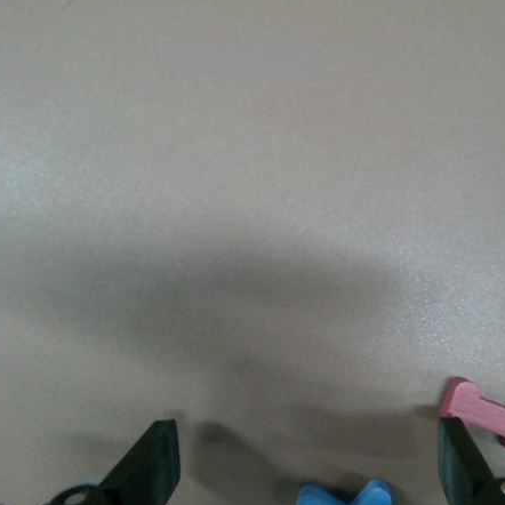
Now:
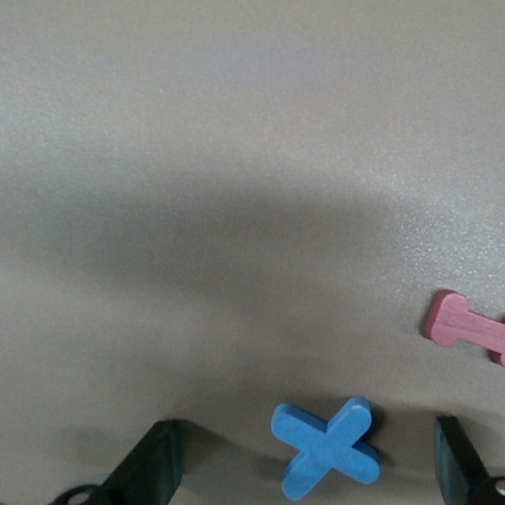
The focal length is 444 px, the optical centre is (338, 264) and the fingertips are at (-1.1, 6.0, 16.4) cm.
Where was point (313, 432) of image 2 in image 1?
out of view
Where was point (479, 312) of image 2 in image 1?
[489, 399]
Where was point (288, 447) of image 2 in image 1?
out of view
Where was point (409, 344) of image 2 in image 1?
[425, 428]
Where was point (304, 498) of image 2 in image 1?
out of view
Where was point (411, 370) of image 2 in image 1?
[427, 453]
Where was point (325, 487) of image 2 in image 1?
out of view
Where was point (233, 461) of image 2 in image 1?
out of view
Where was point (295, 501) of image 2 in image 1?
out of view
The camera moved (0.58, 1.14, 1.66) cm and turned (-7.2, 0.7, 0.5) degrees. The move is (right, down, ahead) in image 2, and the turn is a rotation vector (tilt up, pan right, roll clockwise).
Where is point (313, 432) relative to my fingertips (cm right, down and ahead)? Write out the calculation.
In image 1: out of view, so can't triangulate
Estimated depth ≈ 13.8 cm
Right of the camera = (x − centre x) × depth ÷ focal length = (313 − 338) × 13.8 ÷ 444 = -0.8 cm
Down from the camera = (y − centre y) × depth ÷ focal length = (432 − 264) × 13.8 ÷ 444 = 5.2 cm
Offset = (right, down, depth) − fingertips = (-0.8, 5.2, 13.8) − (-1.1, 6.0, 16.4) = (0.3, -0.8, -2.6) cm
Between the fingers? maybe
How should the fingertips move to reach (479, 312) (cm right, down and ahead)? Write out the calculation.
In image 1: (489, 399)
Lens distortion: small
Corrected for the turn = (489, 399) rotated by (7.2, -0.7, -0.5) degrees = (480, 338)
Shift in y = 338 − 312 = 26 px
Pixels from centre = 338 − 264 = 74 px
Depth = (focal length × move down − pixels from centre × move ahead) ÷ shift = (444 × 1.14 − 74 × 1.66) ÷ 26 = (506.16 − 122.84) ÷ 26 = 383.32 ÷ 26 = 14.7 cm
Right of the camera = (x − centre x) × depth ÷ focal length = (479 − 338) × 14.7 ÷ 444 = 4.7 cm
Down from the camera = (y − centre y) × depth ÷ focal length = (312 − 264) × 14.7 ÷ 444 = 1.6 cm
Offset = (right, down, depth) − fingertips = (4.7, 1.6, 14.7) − (-1.1, 6.0, 16.4) = (5.8, -4.4, -1.7) cm
Between the fingers? no
